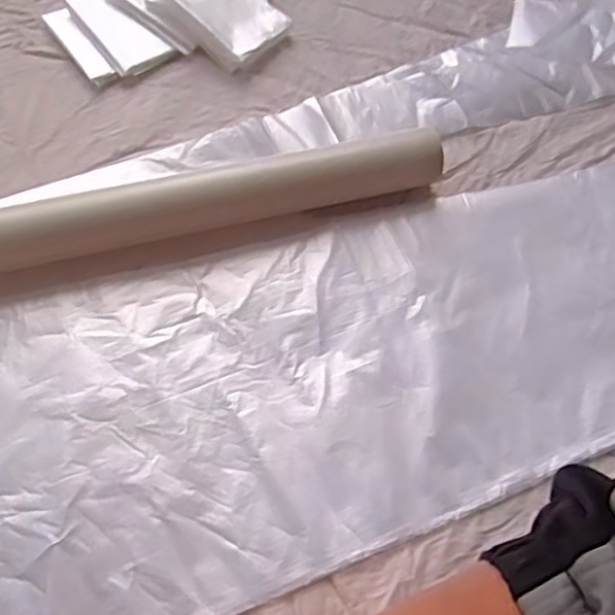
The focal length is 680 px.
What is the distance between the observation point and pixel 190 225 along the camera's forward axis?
1.514 ft

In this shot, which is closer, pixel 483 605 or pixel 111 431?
pixel 483 605

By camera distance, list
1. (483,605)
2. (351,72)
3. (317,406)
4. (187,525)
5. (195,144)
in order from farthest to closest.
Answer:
1. (351,72)
2. (195,144)
3. (317,406)
4. (187,525)
5. (483,605)

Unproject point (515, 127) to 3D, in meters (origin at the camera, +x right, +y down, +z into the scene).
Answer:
(0.153, -0.133, 0.520)

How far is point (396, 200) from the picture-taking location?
0.48 metres

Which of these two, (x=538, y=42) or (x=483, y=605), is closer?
(x=483, y=605)

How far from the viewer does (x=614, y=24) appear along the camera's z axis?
1.858 feet

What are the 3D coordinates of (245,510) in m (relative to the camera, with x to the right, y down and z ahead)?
(-0.035, 0.116, 0.378)

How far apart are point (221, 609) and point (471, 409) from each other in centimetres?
18.8

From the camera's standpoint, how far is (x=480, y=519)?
0.39m

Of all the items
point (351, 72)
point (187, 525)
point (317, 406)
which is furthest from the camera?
point (351, 72)

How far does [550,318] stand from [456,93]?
7.45 inches

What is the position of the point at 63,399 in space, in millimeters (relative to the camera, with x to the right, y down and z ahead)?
(-146, 56, 395)

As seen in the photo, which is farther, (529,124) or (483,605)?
(529,124)

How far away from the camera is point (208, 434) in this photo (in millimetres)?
397

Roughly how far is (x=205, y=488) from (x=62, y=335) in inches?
5.19

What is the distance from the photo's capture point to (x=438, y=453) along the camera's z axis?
0.40 m

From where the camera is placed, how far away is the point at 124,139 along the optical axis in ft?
1.60

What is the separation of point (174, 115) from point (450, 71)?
21.3cm

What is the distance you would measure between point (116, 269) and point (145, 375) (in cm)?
7.8

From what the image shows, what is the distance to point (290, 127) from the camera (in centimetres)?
49.3

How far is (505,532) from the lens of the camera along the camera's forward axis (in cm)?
39.0

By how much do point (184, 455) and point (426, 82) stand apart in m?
0.33
